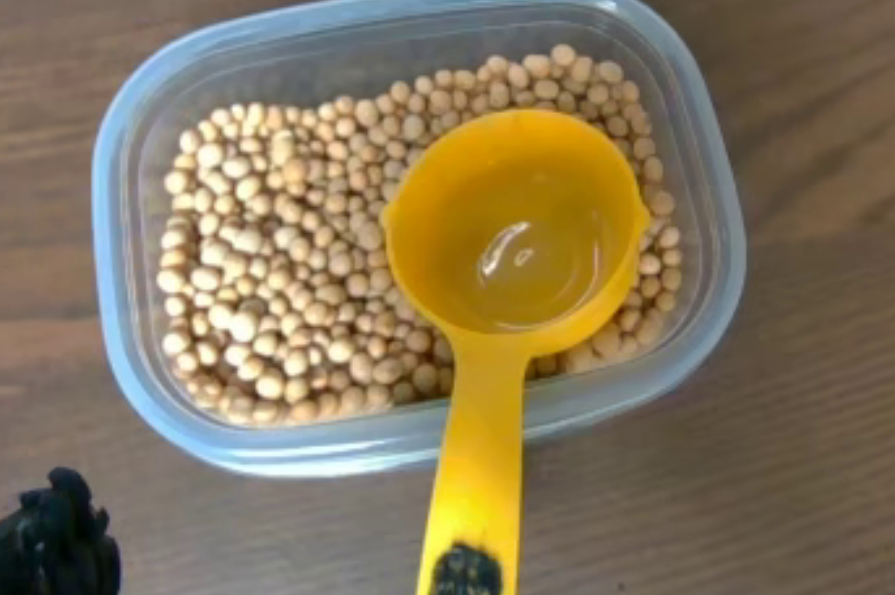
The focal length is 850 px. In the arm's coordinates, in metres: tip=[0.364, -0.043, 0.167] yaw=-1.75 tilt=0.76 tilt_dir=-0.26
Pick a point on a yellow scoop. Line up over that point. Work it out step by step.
Yellow scoop: at (517, 215)
Spot straight below the gripper: (469, 531)
Gap right in the image ≈ 0.013 m
Gap up in the image ≈ 0.083 m
Image right, in the arm's axes = (cos(yaw), sin(yaw)) = (cos(-1.75), sin(-1.75)) = (-0.178, -0.984)
Image up, in the arm's axes = (-sin(yaw), cos(yaw)) = (0.984, -0.178)
Move = gap right × image right + gap up × image up = 0.013 × (-0.178, -0.984) + 0.083 × (0.984, -0.178) = (0.079, -0.028) m
New position = tip + move = (0.364, -0.043) + (0.079, -0.028) = (0.443, -0.071) m
Distance to move = √(0.079² + (-0.028)²) = 0.084 m
Lined up to begin with (within 0.02 m)? 0.084 ≥ 0.02, so no
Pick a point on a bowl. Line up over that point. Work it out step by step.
Bowl: at (309, 53)
Spot straight below the gripper: (469, 531)
Gap right in the image ≈ -0.046 m
Gap up in the image ≈ 0.123 m
Image right, in the arm's axes = (cos(yaw), sin(yaw)) = (cos(-1.75), sin(-1.75)) = (-0.178, -0.984)
Image up, in the arm's axes = (-sin(yaw), cos(yaw)) = (0.984, -0.178)
Move = gap right × image right + gap up × image up = -0.046 × (-0.178, -0.984) + 0.123 × (0.984, -0.178) = (0.129, 0.023) m
New position = tip + move = (0.364, -0.043) + (0.129, 0.023) = (0.493, -0.020) m
Distance to move = √(0.129² + 0.023²) = 0.131 m
Lined up to begin with (within 0.02 m)? 0.131 ≥ 0.02, so no
